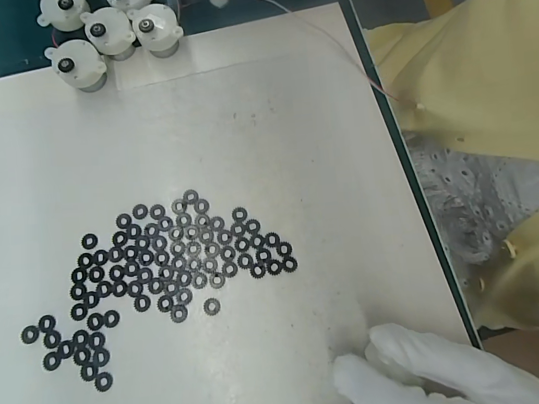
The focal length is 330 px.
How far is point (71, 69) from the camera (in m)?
0.228
